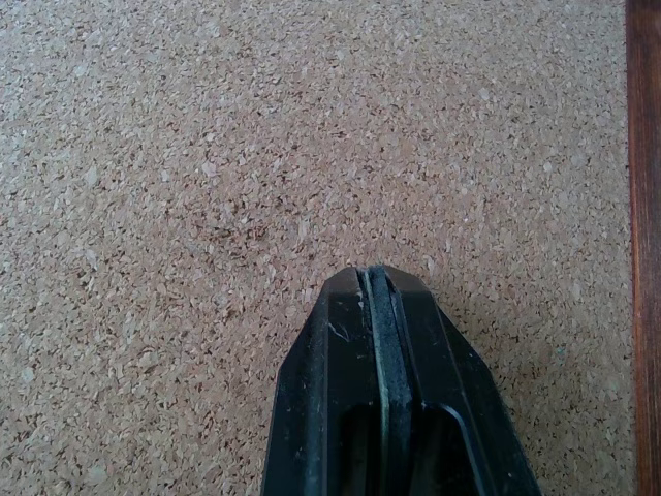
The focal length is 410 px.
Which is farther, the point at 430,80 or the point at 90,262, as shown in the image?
the point at 430,80

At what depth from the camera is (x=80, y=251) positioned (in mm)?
107

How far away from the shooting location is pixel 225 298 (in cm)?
10.4

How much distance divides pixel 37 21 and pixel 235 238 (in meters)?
0.10

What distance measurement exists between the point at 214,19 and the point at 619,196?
139mm

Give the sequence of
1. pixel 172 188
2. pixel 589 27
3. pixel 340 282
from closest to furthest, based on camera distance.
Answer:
pixel 340 282 < pixel 172 188 < pixel 589 27

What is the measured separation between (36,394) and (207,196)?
6.3 cm

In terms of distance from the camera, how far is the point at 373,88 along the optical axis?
128 millimetres

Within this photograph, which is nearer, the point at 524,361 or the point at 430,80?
the point at 524,361

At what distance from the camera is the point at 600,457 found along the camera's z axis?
0.315 ft

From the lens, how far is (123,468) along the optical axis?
3.58 inches

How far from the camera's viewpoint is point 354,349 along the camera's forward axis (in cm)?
6.7

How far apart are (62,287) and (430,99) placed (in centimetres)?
11.7

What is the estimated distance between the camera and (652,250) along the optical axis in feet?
0.36

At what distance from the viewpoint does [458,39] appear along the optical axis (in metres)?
0.14

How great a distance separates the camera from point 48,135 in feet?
0.39

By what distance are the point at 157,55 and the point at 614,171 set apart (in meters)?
0.15

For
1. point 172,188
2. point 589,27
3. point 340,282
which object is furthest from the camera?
point 589,27

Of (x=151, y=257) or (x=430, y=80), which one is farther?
(x=430, y=80)

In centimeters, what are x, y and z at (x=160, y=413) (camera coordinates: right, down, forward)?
(-4.0, 3.8, 9.5)

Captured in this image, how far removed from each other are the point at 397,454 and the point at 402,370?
1.3cm

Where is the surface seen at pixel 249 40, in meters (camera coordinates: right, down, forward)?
(-0.026, -0.068, 0.132)

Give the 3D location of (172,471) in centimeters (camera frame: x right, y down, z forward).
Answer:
(-3.5, 5.0, 9.1)
